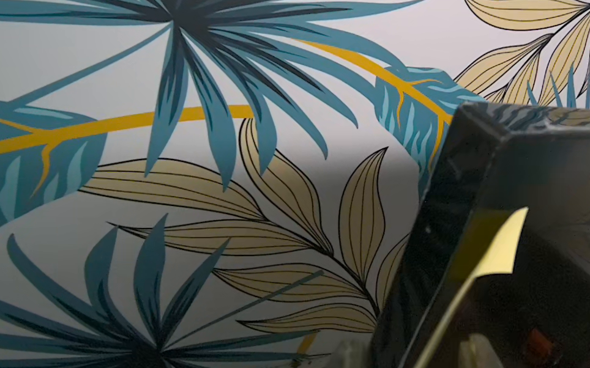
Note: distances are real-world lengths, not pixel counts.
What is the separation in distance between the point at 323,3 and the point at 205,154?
0.215m

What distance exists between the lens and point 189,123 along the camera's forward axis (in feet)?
1.649

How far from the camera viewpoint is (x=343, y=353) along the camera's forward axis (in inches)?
3.60

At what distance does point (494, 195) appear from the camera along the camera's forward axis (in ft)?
0.290

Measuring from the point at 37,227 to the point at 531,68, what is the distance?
0.673 meters

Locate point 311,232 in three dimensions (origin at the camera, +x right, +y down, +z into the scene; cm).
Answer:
(3.0, 6.3, 61.9)

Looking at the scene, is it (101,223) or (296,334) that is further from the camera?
(296,334)

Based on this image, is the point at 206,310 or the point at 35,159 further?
the point at 206,310

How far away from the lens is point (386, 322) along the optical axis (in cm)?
11.9

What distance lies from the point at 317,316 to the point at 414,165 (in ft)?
0.889

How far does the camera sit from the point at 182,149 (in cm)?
51.6

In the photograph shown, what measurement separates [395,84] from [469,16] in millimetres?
144

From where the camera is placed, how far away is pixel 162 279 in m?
0.589

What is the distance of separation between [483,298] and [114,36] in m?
0.433

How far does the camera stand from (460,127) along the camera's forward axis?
8.8 centimetres

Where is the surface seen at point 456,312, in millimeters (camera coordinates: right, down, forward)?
(43, 32, 108)

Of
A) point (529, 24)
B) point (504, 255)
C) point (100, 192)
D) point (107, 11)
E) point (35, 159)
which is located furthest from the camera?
point (529, 24)

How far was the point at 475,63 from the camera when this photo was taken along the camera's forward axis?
0.559 meters

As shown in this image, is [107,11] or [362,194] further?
[362,194]

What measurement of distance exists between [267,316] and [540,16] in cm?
60.0

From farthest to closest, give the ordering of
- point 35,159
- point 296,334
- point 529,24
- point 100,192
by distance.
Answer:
point 296,334 > point 529,24 > point 100,192 > point 35,159

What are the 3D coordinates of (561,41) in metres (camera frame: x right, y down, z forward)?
(0.441, -0.220, 0.579)

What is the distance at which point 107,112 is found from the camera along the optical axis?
1.569 feet
